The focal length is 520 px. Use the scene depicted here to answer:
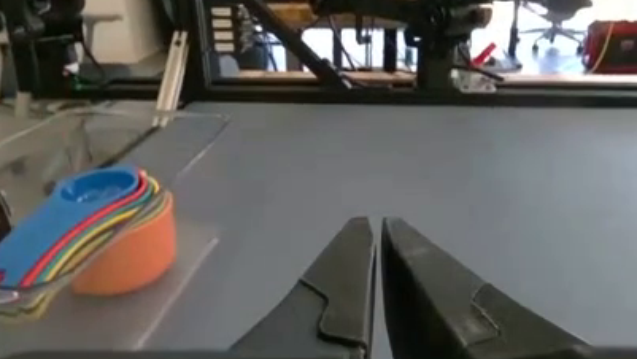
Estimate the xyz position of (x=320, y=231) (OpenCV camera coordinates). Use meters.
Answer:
(0.002, 0.042, 0.431)

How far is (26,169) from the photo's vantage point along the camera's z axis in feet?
1.544

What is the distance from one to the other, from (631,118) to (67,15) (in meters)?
0.844

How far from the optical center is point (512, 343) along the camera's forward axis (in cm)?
5.9

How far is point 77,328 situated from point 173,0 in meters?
0.600

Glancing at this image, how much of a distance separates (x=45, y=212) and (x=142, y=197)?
0.060m

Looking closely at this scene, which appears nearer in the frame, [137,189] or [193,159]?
[137,189]

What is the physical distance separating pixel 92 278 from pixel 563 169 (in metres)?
0.454

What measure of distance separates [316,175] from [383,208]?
100 millimetres

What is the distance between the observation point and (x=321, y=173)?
549mm

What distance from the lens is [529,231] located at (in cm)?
42.5

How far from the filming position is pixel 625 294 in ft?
1.135

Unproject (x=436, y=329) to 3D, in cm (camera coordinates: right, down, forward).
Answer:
(1.5, 1.9, 6.7)

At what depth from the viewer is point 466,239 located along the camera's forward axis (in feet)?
1.367

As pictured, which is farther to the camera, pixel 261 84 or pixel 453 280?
pixel 261 84

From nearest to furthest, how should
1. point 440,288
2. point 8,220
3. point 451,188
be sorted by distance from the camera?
point 440,288 → point 8,220 → point 451,188

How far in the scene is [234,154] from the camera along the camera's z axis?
1.989 ft

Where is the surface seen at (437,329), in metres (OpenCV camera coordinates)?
(0.015, 0.019, 0.067)

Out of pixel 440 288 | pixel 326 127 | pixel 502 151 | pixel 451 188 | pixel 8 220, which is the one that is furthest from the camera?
pixel 326 127

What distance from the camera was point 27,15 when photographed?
0.767 m

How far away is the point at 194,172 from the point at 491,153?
332 mm

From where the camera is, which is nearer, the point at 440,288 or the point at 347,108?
the point at 440,288

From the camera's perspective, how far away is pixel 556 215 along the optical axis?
44.7cm
